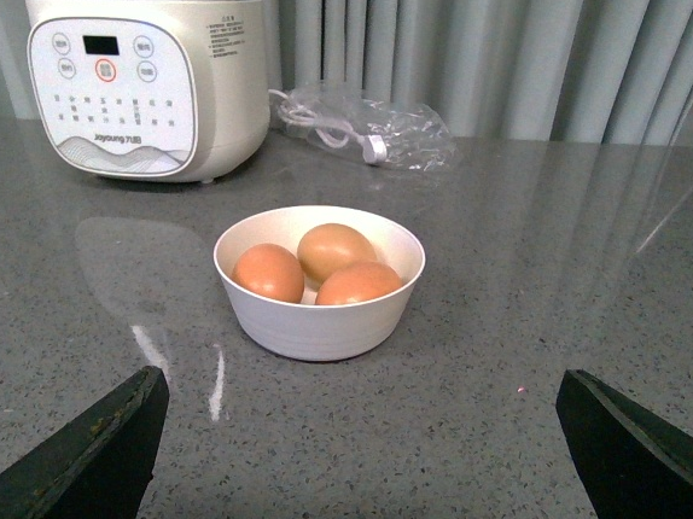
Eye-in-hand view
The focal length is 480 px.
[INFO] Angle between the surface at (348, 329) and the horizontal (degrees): 75 deg
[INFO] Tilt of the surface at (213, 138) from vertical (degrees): 7 deg
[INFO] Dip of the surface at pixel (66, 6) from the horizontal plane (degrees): 53 deg
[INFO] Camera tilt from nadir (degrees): 61 deg
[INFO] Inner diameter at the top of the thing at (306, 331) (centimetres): 11 centimeters
